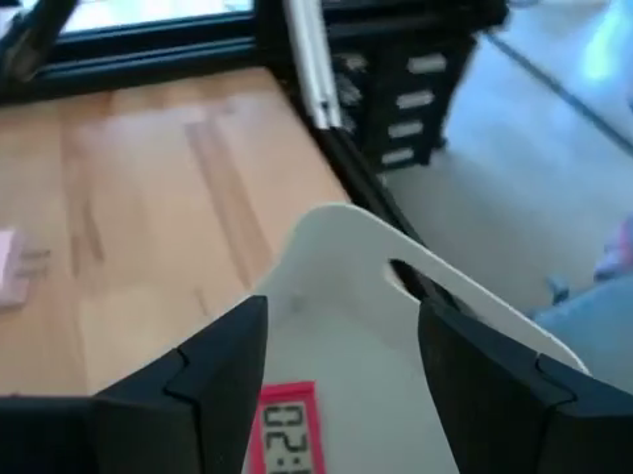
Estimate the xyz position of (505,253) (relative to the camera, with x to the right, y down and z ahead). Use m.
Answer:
(0.578, 0.051, 1.324)

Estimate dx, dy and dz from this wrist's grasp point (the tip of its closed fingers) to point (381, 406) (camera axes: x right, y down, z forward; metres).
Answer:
(0.028, 0.068, 0.113)

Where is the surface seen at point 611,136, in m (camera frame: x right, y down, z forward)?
(1.202, -0.412, 1.774)

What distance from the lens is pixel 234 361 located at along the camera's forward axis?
7.3 centimetres

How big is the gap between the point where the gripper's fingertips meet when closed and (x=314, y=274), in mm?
120

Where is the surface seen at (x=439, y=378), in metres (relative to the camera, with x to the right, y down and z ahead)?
(0.026, 0.030, 0.092)

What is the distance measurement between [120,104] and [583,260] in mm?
1403

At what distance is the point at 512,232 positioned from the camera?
1.379 m

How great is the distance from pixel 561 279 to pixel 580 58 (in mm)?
1480

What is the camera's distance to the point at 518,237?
137.0 centimetres

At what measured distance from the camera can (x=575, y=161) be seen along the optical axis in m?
1.647

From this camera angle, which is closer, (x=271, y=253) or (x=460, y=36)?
(x=271, y=253)

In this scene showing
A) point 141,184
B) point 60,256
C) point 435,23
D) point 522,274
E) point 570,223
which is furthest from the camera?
point 570,223

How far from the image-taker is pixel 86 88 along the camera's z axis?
36.0 centimetres

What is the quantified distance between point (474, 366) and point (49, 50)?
1.274 feet

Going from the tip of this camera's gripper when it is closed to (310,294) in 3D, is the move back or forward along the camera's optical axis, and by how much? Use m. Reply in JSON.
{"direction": "forward", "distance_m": 0.131}

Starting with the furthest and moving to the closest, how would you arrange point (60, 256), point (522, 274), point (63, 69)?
1. point (522, 274)
2. point (63, 69)
3. point (60, 256)

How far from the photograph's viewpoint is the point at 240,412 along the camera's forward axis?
0.258 ft

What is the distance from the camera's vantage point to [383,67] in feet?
1.505

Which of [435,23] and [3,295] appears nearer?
[3,295]

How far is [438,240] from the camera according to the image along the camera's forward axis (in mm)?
1330

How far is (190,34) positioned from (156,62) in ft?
0.175

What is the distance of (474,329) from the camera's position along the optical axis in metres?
0.086

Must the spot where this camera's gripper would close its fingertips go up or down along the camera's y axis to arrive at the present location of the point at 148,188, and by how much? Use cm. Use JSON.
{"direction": "up", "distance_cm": 5.5}

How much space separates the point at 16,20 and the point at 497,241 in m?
1.315

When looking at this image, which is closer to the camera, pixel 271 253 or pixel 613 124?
pixel 271 253

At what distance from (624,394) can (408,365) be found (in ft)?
0.591
